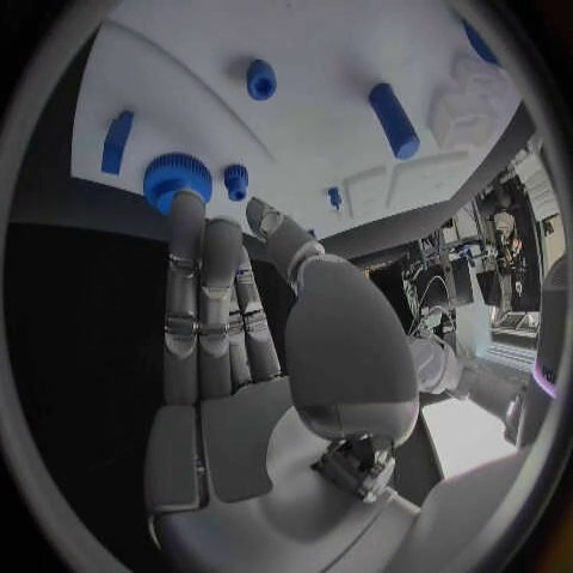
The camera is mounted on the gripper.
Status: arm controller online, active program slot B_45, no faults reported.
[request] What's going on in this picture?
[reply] A jointed robot hand is held out near a pale work surface scattered with several blue parts, with equipment visible in the background.
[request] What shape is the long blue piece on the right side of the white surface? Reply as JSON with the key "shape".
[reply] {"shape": "cylinder"}
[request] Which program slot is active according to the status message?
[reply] B_45
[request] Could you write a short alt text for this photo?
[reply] A grey robotic hand reaches toward blue parts on a white surface, seen through a round fisheye lens.
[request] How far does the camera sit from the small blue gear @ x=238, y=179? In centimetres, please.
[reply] 11.9 cm
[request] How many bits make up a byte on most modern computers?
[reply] Eight bits
